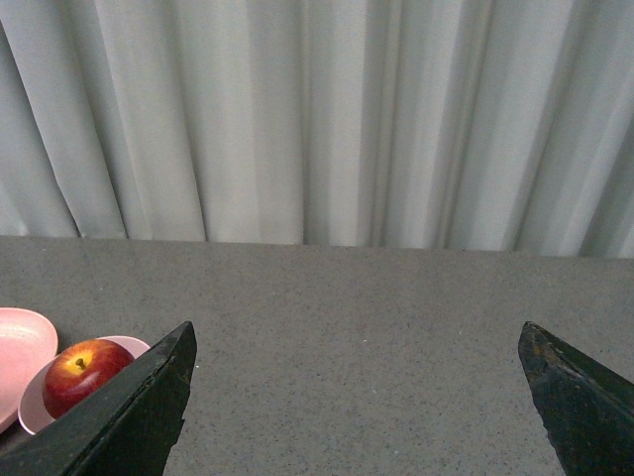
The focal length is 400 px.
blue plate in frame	No
plate position in the image	<19, 346>
can see the bowl	Yes
camera-to-surface at <165, 126> distance	58.9 cm
the surface at <161, 323> / the surface at <536, 227> distance	65.2 cm
